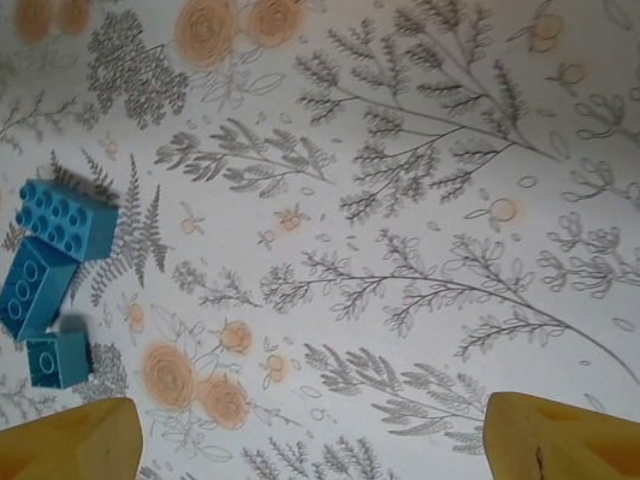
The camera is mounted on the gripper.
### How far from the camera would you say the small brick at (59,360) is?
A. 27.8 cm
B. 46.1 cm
A. 27.8 cm

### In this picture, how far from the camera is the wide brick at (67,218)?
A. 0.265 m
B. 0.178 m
A. 0.265 m

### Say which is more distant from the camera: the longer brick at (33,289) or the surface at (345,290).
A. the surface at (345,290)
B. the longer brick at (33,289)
B. the longer brick at (33,289)

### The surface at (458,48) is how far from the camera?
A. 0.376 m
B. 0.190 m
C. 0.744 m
B. 0.190 m

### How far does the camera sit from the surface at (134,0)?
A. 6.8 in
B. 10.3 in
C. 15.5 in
B. 10.3 in

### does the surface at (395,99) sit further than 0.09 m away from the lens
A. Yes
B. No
A. Yes

